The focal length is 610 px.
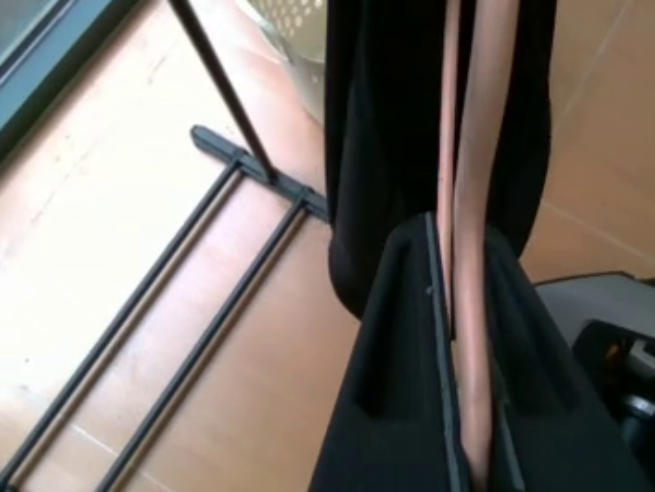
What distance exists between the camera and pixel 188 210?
4.151 feet

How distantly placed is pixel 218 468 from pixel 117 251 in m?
0.472

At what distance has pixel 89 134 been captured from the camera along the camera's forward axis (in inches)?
53.27

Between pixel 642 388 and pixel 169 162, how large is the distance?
1.007 meters

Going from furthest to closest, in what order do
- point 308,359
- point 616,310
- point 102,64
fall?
point 102,64, point 308,359, point 616,310

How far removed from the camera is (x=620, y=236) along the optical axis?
44.51 inches

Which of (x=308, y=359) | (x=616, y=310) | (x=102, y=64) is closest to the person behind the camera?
(x=616, y=310)

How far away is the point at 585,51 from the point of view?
126.4cm

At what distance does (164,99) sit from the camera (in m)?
1.357

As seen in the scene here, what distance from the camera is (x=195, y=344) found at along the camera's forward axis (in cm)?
116.8

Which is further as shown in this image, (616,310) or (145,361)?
(145,361)

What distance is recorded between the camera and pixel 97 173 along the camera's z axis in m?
1.320

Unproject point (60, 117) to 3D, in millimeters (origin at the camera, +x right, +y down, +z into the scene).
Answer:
(-569, -274, 1378)

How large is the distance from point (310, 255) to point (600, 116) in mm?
668

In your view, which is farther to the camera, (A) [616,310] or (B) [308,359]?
(B) [308,359]

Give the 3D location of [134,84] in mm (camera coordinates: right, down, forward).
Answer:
(-415, -350, 1379)

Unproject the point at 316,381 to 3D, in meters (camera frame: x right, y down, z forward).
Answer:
(-0.020, 0.252, 1.127)

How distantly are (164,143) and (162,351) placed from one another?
17.28 inches

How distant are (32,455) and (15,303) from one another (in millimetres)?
297

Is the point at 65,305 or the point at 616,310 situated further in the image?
the point at 65,305

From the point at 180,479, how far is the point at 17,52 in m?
0.972

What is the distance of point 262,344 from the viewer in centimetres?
116.1

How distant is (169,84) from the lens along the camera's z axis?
1368mm
